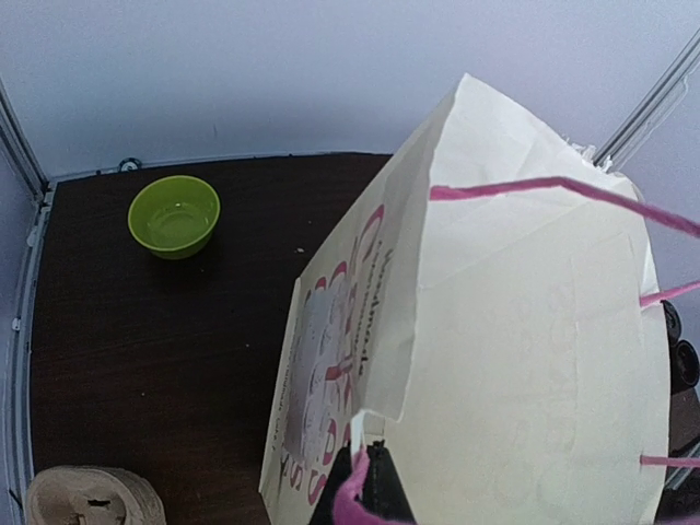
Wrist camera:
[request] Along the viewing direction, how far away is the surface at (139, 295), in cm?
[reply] 38.0 cm or so.
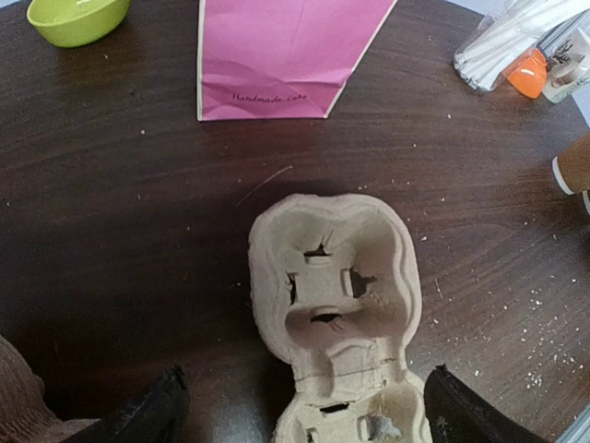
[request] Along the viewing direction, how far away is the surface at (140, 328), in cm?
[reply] 17.6 cm or so.
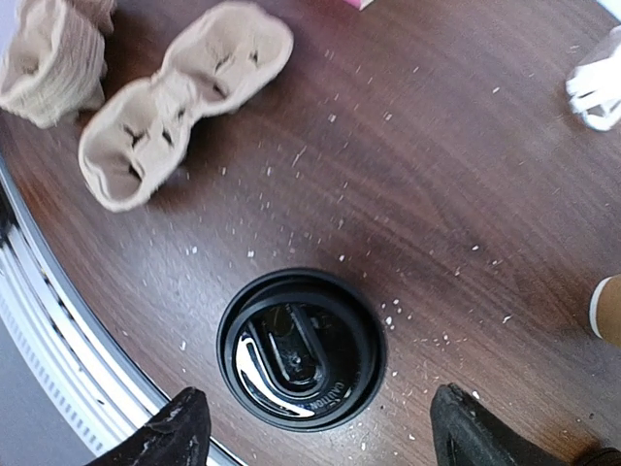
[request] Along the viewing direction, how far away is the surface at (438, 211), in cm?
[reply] 25.2 cm or so.
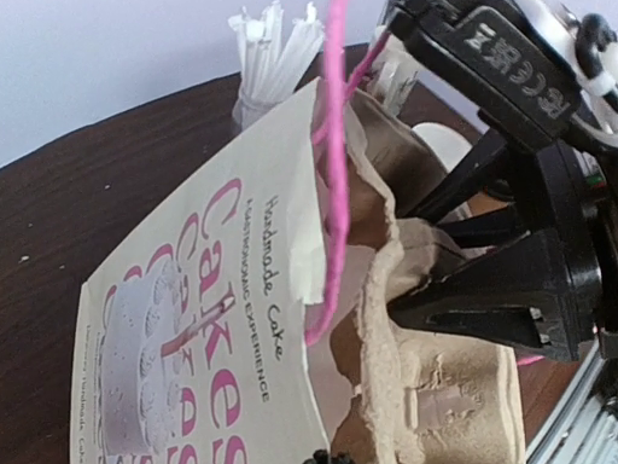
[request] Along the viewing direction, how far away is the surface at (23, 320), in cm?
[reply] 35.6 cm or so.
